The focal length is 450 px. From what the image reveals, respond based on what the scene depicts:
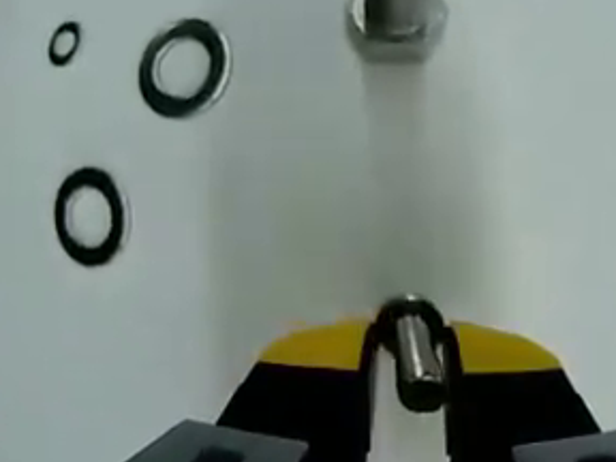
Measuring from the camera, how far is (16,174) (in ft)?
0.524

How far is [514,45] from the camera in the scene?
0.128m

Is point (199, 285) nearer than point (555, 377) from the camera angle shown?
No

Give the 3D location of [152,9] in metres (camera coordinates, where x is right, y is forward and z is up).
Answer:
(-0.061, 0.148, 0.078)

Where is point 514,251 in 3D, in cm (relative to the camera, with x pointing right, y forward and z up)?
(6.3, 13.1, -0.8)

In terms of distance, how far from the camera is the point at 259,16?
14.2 cm

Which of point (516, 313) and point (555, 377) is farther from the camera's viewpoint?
point (516, 313)

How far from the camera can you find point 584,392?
12.8cm

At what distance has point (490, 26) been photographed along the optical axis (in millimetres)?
129

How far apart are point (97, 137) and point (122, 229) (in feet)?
0.114

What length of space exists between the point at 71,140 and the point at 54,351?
0.273 ft

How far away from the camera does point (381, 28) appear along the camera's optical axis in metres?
0.121

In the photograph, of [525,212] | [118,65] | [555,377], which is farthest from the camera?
[118,65]

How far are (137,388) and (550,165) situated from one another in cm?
16.2

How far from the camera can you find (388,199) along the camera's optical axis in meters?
0.137

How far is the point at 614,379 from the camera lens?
0.414 feet

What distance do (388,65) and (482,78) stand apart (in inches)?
1.22

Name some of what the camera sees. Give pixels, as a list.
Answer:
- small bolt (416, 351)
